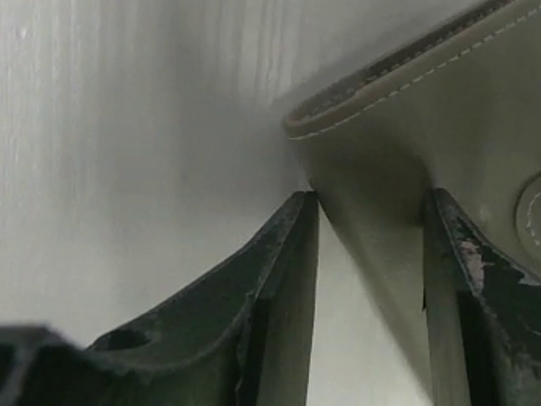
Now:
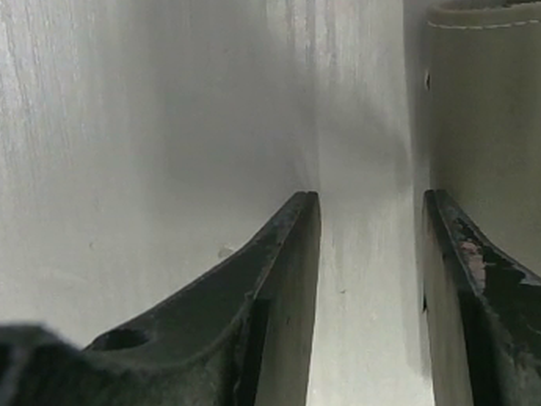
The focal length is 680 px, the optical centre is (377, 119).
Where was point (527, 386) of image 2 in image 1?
on the gripper
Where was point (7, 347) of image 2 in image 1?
on the gripper
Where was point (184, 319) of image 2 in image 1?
on the gripper
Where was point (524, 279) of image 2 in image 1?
on the gripper
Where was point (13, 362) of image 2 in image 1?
on the gripper
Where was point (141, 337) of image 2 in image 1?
on the gripper
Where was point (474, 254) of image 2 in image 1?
on the gripper
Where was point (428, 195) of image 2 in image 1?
on the gripper
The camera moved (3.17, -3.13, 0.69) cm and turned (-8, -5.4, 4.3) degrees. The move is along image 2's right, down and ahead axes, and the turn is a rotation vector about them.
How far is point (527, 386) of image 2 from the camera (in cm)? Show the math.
Same point in image 1: it moves with the camera, so can't triangulate
Depth by eye ≈ 4.4 cm
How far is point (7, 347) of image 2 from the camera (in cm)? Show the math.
Same point in image 1: it moves with the camera, so can't triangulate
Depth by eye ≈ 3.5 cm
